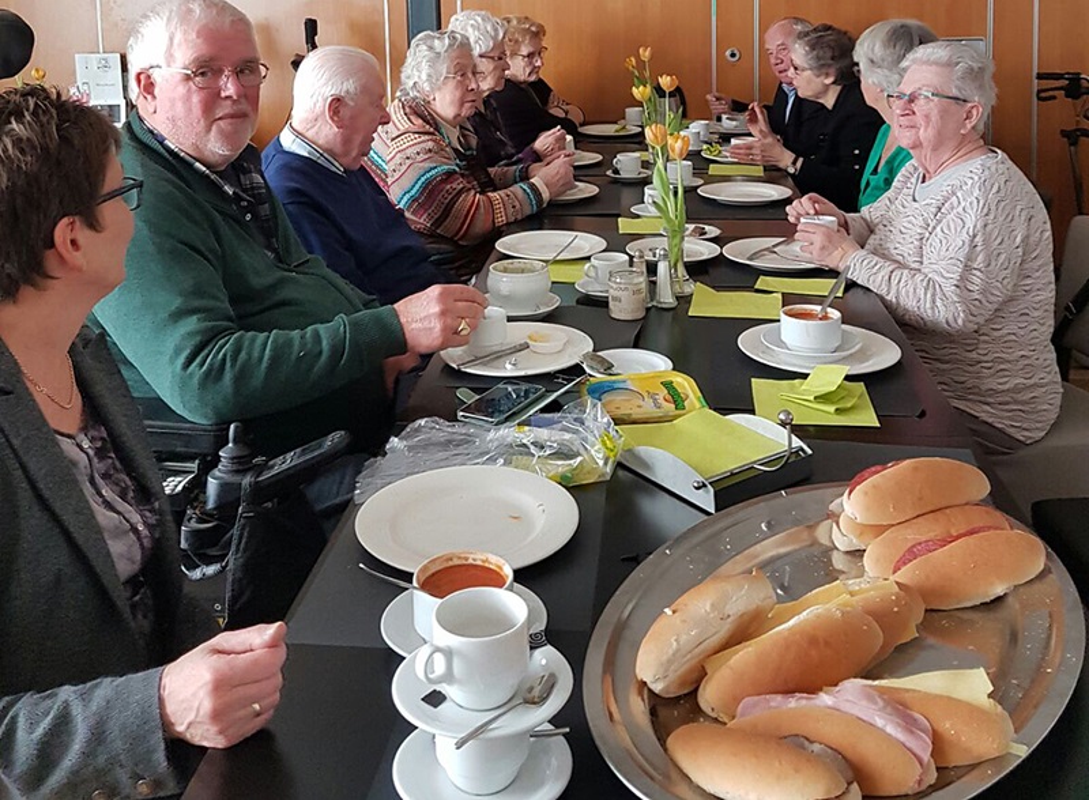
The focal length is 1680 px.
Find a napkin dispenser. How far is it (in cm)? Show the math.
Position in the image: (731, 479)
Opposite edges: (624, 465), (811, 461)
Apparent size = sqrt((811 - 624)^2 + (465 - 461)^2) = 187 px
True size ≈ 20.6 cm
Depth = focal length * true size / apparent size = 1680 * 20.6 / 187 = 185.1 cm
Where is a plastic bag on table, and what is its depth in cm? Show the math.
Position in the image: (502, 446)
Opposite edges: (364, 468), (620, 438)
Apparent size = sqrt((620 - 364)^2 + (468 - 438)^2) = 258 px
True size ≈ 29.7 cm
Depth = focal length * true size / apparent size = 1680 * 29.7 / 258 = 193.4 cm
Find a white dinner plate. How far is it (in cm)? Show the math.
Position in the image: (467, 517)
Opposite edges: (355, 523), (576, 512)
Apparent size = sqrt((576 - 355)^2 + (523 - 512)^2) = 221 px
True size ≈ 23.4 cm
Depth = focal length * true size / apparent size = 1680 * 23.4 / 221 = 177.9 cm
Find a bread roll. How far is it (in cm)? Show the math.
Position in the image: (794, 659)
Opposite edges: (697, 697), (877, 625)
Apparent size = sqrt((877 - 697)^2 + (697 - 625)^2) = 194 px
True size ≈ 16.7 cm
Depth = focal length * true size / apparent size = 1680 * 16.7 / 194 = 144.6 cm
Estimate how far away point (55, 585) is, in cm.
169.8
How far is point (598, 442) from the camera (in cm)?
191.3
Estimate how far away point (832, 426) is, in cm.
203.5
